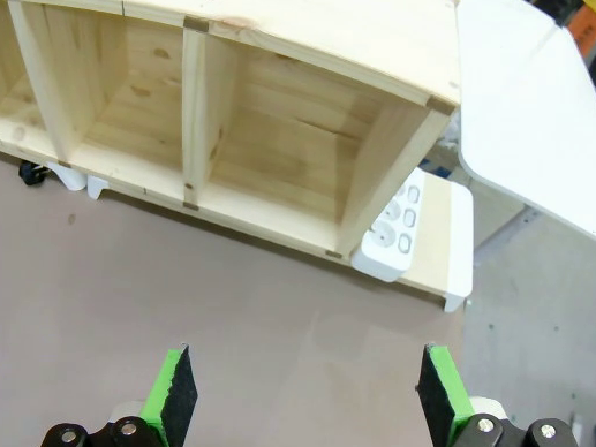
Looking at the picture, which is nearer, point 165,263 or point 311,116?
point 165,263

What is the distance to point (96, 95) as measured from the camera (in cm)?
50.3

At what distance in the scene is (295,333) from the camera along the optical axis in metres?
0.524

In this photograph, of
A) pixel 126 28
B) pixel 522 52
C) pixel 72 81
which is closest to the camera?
pixel 72 81

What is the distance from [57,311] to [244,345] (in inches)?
9.78

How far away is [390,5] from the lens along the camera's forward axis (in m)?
0.337

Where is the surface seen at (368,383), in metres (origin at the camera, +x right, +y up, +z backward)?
(0.092, -0.208, -0.512)

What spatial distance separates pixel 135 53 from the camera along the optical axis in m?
0.542

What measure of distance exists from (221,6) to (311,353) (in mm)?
411

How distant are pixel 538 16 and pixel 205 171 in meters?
1.657

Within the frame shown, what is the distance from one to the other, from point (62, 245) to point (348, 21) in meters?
0.454

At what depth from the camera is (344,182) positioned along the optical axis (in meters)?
0.569

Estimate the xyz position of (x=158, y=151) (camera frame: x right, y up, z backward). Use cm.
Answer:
(-18.5, 9.7, -52.9)

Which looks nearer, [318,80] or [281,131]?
[318,80]

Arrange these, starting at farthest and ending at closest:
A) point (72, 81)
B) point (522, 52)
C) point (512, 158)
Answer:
1. point (522, 52)
2. point (512, 158)
3. point (72, 81)

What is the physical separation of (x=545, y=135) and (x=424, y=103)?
2.764 ft

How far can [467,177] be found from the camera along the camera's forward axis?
1964 mm

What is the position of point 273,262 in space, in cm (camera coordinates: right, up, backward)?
(-3.3, -5.3, -56.7)

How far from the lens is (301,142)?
1.920 feet

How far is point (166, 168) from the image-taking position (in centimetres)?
51.9

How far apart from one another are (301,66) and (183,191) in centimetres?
21.6

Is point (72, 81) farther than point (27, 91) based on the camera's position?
No

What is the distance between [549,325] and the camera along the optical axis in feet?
5.572
